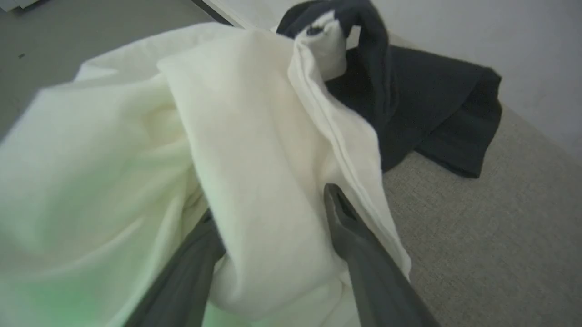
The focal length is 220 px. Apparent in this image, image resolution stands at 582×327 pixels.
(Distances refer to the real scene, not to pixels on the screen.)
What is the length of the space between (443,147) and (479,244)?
7.9cm

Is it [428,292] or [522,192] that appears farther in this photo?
[522,192]

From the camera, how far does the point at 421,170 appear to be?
173mm

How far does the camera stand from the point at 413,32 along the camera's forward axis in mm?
323

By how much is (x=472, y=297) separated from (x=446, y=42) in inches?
12.76

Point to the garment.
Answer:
(255, 150)

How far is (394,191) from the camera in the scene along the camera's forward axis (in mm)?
164

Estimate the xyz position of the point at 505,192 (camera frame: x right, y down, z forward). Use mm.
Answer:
(169, 15, 168)

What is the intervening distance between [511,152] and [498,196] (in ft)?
0.175

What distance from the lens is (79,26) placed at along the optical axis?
2.673 feet

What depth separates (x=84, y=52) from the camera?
0.756 m

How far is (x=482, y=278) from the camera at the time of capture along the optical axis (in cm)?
13.9

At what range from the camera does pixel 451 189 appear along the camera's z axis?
0.546ft

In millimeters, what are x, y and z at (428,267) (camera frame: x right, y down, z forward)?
(89, 61, 141)

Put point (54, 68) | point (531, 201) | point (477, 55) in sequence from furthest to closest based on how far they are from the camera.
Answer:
point (54, 68), point (477, 55), point (531, 201)

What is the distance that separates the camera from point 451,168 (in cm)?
17.7

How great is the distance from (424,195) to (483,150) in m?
0.077

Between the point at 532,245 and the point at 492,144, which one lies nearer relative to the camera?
the point at 532,245
